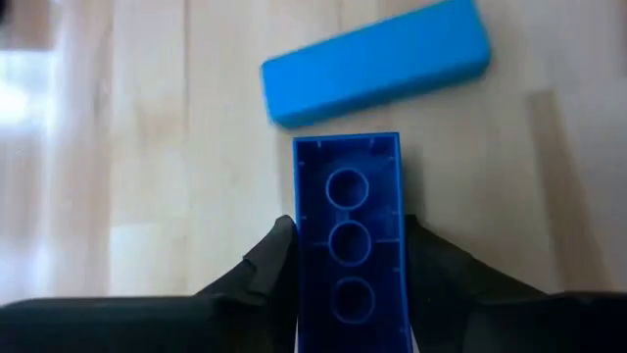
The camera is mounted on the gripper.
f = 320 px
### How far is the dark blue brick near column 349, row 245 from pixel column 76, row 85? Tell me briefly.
Close to 158mm.

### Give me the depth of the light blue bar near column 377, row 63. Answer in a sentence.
That's 100mm.

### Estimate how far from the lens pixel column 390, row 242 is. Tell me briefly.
Approximately 90mm.

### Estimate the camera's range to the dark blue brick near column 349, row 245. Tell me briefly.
92mm from the camera.

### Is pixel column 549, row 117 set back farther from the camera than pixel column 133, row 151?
no

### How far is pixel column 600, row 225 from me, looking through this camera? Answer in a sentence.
That's 92mm.

